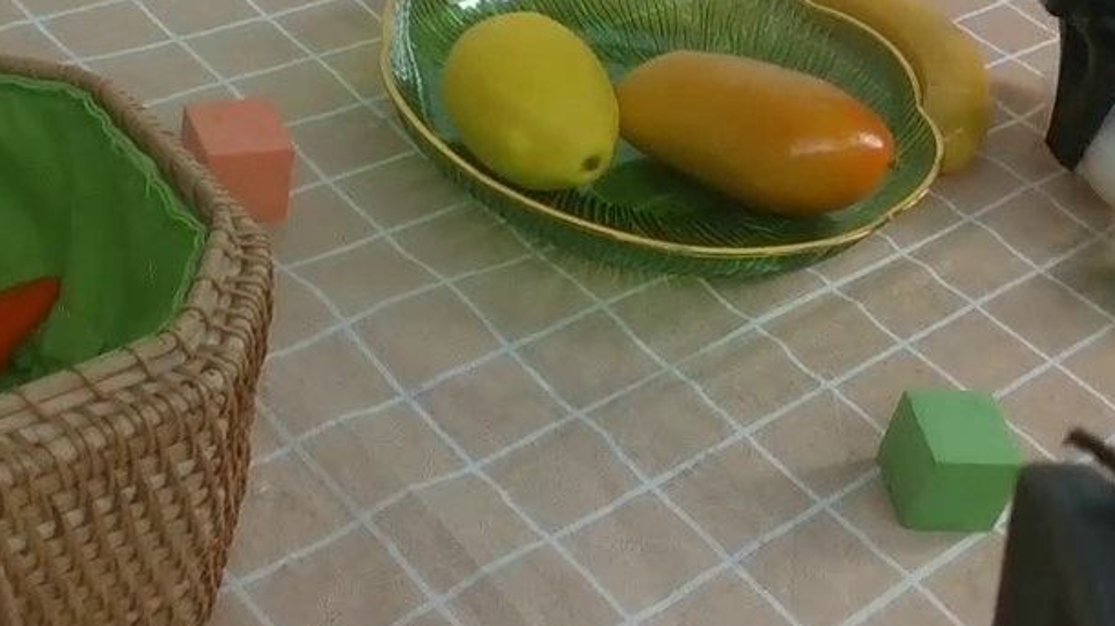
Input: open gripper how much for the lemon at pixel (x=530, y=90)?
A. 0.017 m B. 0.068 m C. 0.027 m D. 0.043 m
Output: B
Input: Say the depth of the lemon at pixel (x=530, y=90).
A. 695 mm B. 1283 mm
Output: A
